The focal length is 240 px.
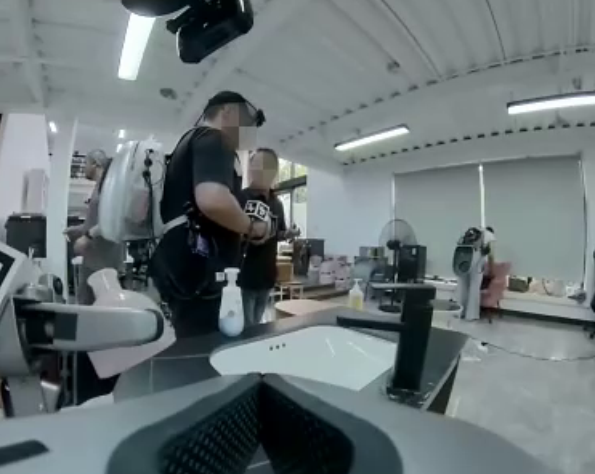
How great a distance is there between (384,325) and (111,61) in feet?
10.41

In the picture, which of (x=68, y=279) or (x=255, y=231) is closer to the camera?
(x=255, y=231)

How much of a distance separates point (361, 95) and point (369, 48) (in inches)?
31.95

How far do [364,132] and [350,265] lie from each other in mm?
2527

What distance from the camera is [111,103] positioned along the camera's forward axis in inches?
95.75

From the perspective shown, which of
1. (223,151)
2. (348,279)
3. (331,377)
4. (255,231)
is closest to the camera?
(331,377)

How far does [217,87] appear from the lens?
2330mm

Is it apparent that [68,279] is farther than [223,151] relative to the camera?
Yes

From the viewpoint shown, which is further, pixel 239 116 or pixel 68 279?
pixel 68 279

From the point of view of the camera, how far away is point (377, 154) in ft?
15.58

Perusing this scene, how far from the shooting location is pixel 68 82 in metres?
1.82

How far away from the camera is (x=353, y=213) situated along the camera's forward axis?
17.147 ft

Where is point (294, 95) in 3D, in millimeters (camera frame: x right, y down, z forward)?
(-7, -1799, 2862)

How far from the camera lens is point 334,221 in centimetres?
554.0

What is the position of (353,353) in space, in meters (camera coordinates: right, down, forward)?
(0.156, 0.307, 0.598)

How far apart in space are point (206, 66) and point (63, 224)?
2.51 m

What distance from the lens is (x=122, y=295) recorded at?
180mm

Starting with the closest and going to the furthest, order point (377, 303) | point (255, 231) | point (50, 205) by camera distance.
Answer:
point (255, 231)
point (50, 205)
point (377, 303)

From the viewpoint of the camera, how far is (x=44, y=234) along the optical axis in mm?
1984

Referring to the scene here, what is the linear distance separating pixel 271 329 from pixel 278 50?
8.272ft

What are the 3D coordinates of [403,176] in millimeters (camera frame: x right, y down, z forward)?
(2106, -1203, 4646)

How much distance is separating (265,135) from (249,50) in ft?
7.06

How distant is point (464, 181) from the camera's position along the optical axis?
3.90 metres
